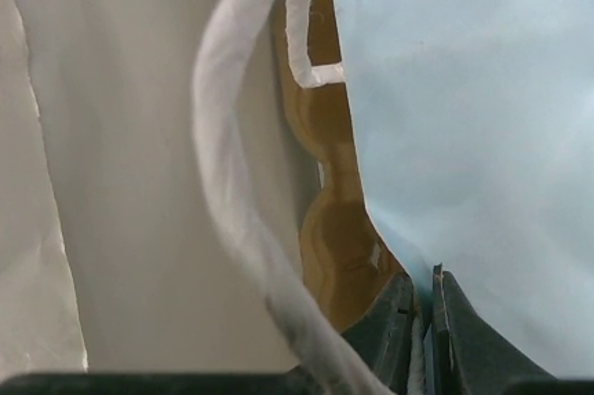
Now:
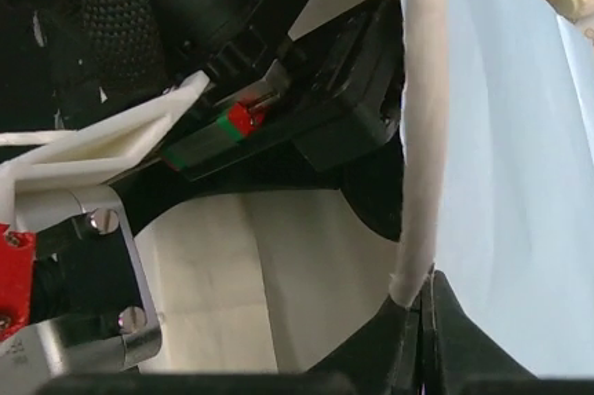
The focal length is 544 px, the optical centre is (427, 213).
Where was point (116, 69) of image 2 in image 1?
moved
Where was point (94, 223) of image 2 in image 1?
moved
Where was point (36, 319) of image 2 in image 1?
moved
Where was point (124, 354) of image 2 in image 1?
moved
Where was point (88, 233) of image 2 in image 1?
moved
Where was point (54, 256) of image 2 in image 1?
moved
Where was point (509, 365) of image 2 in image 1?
on the gripper
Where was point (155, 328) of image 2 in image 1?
moved
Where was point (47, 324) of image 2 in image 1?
out of view
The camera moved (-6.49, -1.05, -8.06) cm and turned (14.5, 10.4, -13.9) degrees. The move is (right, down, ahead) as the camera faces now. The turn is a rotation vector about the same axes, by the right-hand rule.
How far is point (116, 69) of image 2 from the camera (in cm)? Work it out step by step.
Match in image 1: it moved, so can't triangulate
Depth by eye ≈ 13.3 cm
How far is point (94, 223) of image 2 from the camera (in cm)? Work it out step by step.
Match in image 1: it moved, so can't triangulate
Depth by eye ≈ 10.3 cm
